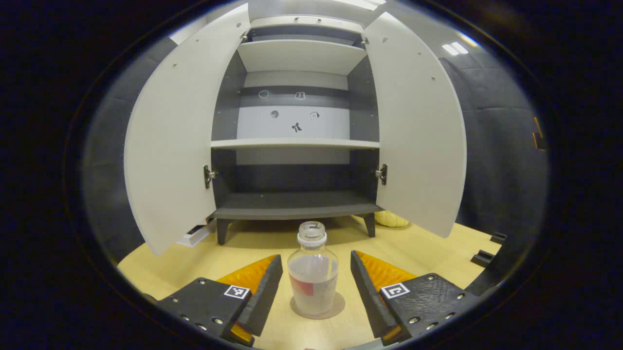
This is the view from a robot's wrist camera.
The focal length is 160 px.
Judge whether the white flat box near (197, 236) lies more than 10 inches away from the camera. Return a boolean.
True
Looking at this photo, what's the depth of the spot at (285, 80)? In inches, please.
Looks like 23.2 inches.
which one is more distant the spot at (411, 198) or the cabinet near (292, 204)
The cabinet near (292, 204) is the more distant one.
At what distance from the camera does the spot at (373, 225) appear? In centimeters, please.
It's 44.7 centimeters away.
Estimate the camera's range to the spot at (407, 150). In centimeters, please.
Looks like 30.9 centimeters.
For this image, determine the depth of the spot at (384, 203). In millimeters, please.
It's about 390 millimeters away.
